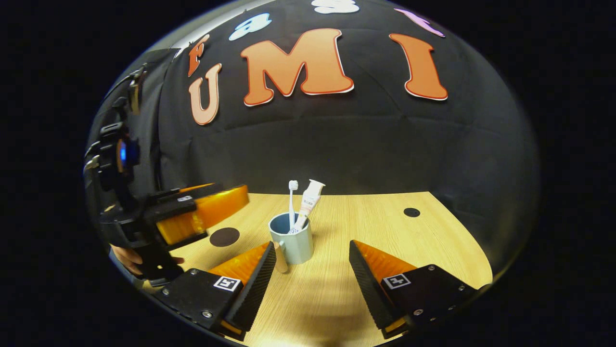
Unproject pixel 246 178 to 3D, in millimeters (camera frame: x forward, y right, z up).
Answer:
(639, -274, -5)

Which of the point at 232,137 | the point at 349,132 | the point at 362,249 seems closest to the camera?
the point at 362,249

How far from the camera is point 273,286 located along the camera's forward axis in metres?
0.213

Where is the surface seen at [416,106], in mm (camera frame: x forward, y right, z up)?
(337, 328, 247)

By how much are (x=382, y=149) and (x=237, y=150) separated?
0.548 metres

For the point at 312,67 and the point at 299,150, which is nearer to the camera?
the point at 312,67

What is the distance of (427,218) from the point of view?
344mm

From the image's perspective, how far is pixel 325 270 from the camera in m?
0.252

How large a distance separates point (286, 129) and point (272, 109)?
97 millimetres

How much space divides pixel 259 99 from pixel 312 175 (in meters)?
0.369

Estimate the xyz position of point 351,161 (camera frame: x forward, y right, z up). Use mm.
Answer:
(493, 141, 61)

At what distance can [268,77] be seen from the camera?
1.333 ft

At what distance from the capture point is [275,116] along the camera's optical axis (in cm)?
47.8

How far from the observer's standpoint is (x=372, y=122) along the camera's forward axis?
0.409m

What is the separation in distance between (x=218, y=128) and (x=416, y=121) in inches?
29.68

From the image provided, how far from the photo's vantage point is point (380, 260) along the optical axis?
0.319 ft

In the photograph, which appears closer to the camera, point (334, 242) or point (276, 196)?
point (334, 242)

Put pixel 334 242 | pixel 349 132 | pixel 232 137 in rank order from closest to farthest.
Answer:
1. pixel 334 242
2. pixel 349 132
3. pixel 232 137

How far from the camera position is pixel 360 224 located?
0.384 meters

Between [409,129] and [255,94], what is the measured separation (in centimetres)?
53.4

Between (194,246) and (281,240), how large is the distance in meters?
0.304

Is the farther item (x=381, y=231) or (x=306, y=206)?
(x=381, y=231)

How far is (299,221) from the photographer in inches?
9.97
